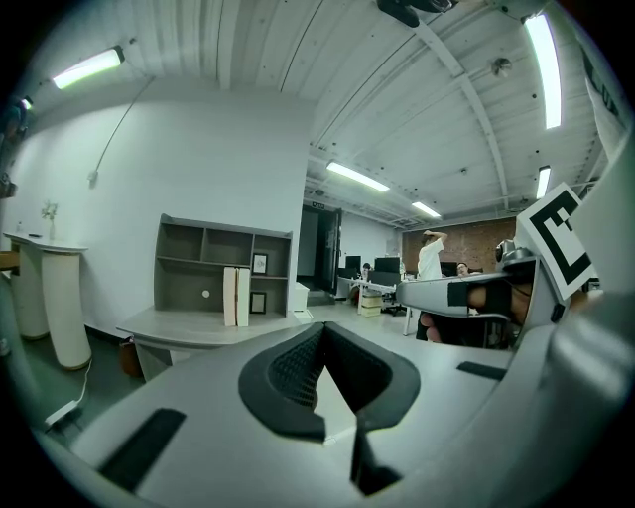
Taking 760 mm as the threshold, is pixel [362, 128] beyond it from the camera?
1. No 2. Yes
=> 2
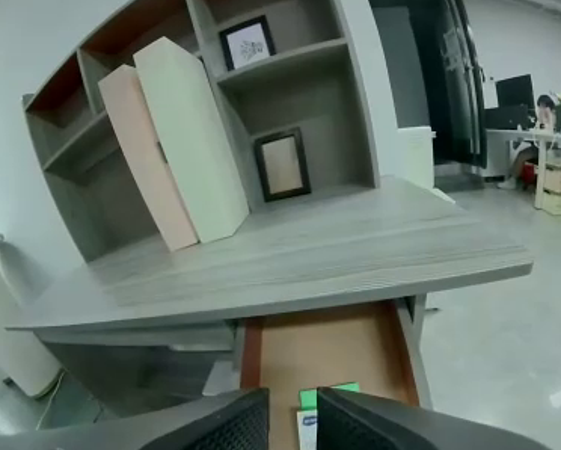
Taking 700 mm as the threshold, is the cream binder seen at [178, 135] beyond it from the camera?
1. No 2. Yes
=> 1
